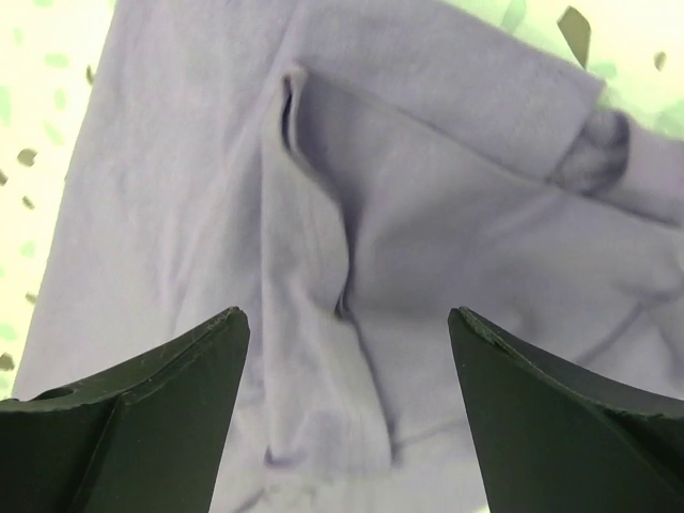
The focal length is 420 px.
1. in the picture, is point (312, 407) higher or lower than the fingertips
lower
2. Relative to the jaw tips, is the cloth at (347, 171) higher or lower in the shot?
higher
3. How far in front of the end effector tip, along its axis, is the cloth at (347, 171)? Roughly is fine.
2 in
